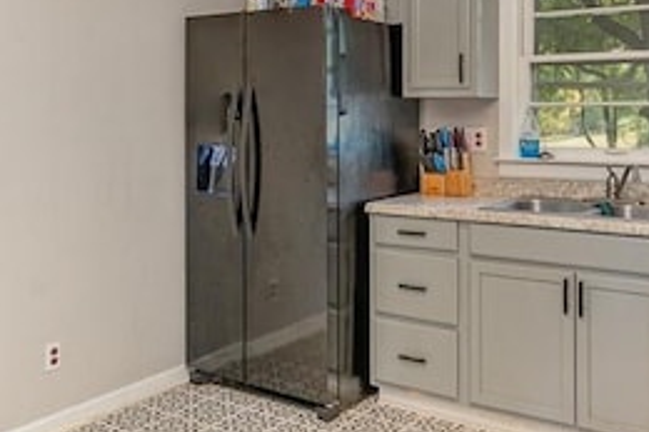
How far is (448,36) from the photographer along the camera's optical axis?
349 cm

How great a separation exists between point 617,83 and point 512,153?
0.58m

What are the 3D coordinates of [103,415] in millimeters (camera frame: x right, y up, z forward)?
(-948, -840, 3482)

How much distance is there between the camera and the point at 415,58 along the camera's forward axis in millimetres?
3587

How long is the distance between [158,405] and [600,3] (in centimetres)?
272

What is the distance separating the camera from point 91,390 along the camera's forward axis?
3460 mm

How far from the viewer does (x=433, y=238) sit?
10.9 ft

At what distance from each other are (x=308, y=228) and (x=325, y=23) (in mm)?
891

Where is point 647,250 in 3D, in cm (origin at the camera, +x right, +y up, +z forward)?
(117, -12, 279)

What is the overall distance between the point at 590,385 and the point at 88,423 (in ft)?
6.73

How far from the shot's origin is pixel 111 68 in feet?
11.0

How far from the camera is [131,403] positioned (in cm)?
361

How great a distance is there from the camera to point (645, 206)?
3.33 m

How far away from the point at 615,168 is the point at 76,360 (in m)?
2.50

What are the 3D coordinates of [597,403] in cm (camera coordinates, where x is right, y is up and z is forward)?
(103, -69, 298)

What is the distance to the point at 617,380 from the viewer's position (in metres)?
2.93

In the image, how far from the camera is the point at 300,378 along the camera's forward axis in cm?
352

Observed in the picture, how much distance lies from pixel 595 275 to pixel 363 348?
1.13 meters
